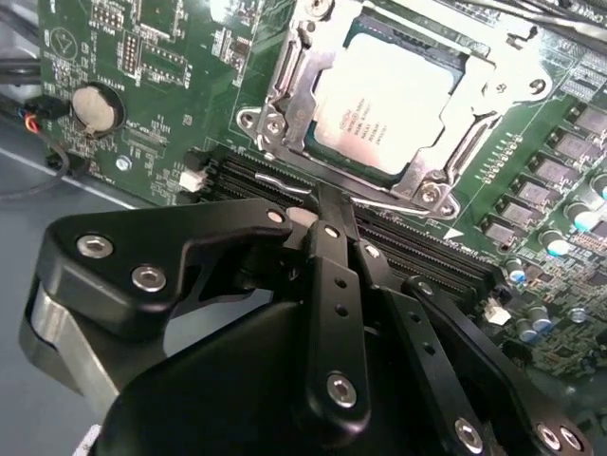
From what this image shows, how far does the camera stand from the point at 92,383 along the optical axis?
0.065 m

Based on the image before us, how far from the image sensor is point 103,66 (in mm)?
162

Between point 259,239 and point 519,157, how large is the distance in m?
0.111

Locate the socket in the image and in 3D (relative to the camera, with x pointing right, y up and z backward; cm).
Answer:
[397, 100], at (3.5, 4.6, -13.7)

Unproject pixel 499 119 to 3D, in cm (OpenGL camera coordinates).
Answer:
(7.3, 3.9, -13.7)

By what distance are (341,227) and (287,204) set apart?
0.170 ft

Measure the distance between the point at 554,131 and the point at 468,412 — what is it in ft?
0.385

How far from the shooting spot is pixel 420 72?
0.131 meters

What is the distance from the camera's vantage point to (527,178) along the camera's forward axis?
0.147 meters

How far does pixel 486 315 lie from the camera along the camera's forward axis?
0.557ft

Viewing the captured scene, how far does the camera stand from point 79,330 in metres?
0.066

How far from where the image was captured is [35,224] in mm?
163

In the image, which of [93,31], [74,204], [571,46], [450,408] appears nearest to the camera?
[450,408]

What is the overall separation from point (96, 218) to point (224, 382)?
42 mm

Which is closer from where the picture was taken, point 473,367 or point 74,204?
point 473,367

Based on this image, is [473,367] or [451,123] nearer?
[473,367]

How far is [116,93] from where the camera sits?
16.7 centimetres

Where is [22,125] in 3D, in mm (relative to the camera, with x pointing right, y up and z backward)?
(-153, 55, -203)
